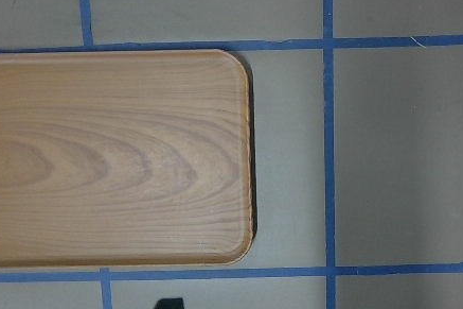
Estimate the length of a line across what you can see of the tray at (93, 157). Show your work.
Actual size ~ 22.4 cm
Edges: (99, 52), (103, 264)
Size in pixels = sqrt((103 - 99)**2 + (264 - 52)**2) = 212 px
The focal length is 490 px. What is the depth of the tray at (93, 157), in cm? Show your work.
Distance = focal length * actual size / size in pixels = 490 * 22.4 / 212 = 51.8 cm
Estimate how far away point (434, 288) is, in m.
0.530
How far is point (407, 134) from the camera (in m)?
0.509
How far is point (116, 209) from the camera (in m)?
0.518
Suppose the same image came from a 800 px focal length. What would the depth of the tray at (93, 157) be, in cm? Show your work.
Distance = focal length * actual size / size in pixels = 800 * 22.4 / 212 = 84.5 cm
